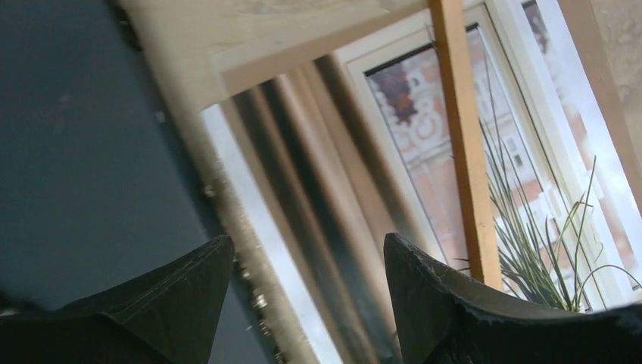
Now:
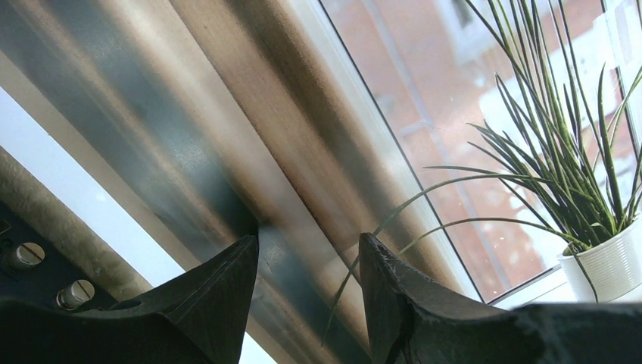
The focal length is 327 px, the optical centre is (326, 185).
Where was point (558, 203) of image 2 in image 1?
[530, 291]
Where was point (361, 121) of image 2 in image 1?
[421, 229]
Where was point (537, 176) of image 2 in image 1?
[516, 272]
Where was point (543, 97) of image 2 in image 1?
[516, 228]
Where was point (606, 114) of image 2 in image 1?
[551, 241]
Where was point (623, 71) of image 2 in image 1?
[557, 220]
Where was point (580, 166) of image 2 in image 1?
[541, 270]
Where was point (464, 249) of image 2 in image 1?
hidden
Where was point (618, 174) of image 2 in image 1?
[564, 277]
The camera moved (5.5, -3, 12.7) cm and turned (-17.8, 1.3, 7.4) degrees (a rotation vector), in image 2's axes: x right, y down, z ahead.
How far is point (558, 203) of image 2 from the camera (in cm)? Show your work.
In image 1: (530, 291)
Lens distortion: small
Corrected for the turn = (530, 291) rotated by (17.8, -1.3, -7.4) degrees = (517, 161)
Shift in y = 161 − 203 = -42 px
Pixels from centre = 161 − 185 = -24 px
Depth = (focal length × move down − pixels from centre × move ahead) ÷ shift = (327 × (-3) − (-24) × 12.7) ÷ (-42) = (-981 − (-304.8)) ÷ (-42) = -676.2 ÷ (-42) = 16.1 cm
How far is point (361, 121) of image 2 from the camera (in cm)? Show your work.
In image 1: (421, 229)
Lens distortion: small
Corrected for the turn = (421, 229) rotated by (17.8, -1.3, -7.4) degrees = (412, 115)
Shift in x = 412 − 361 = 51 px
Pixels from centre = 412 − 326 = 86 px
Depth = (focal length × move right − pixels from centre × move ahead) ÷ shift = (327 × 5.5 − 86 × 12.7) ÷ 51 = (1798.5 − 1092.2) ÷ 51 = 706.3 ÷ 51 = 13.8 cm
